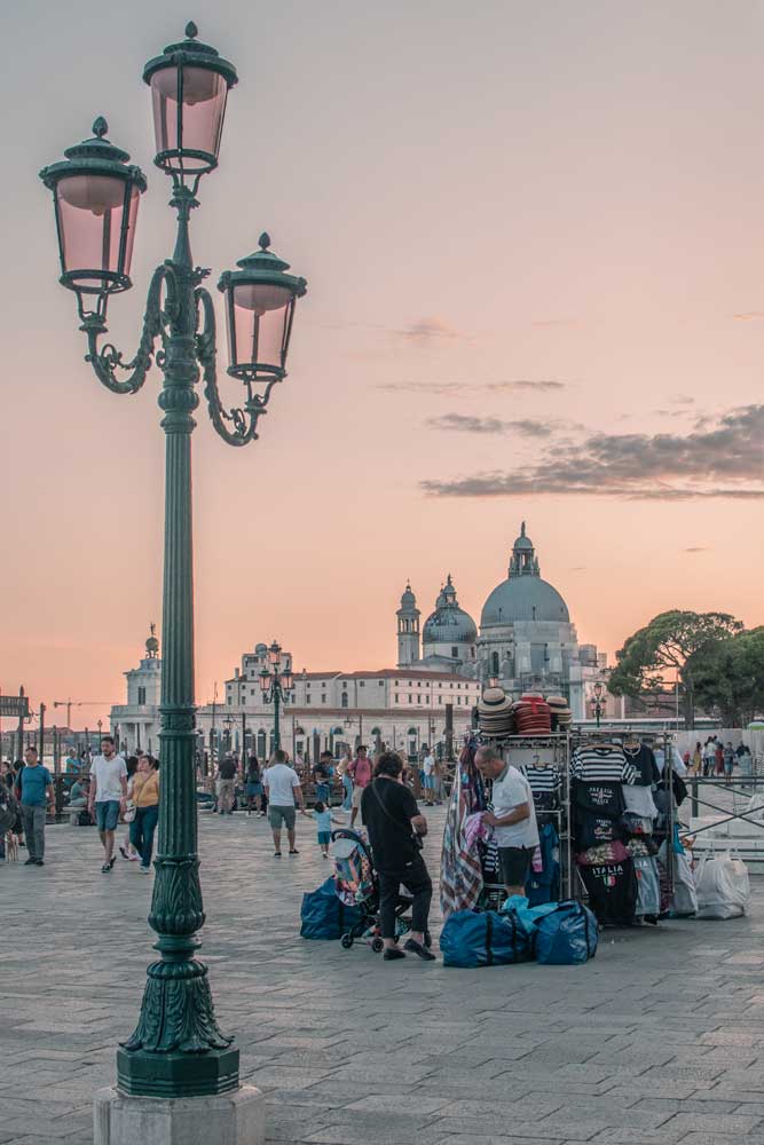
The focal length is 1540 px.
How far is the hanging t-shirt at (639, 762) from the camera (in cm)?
1176.6
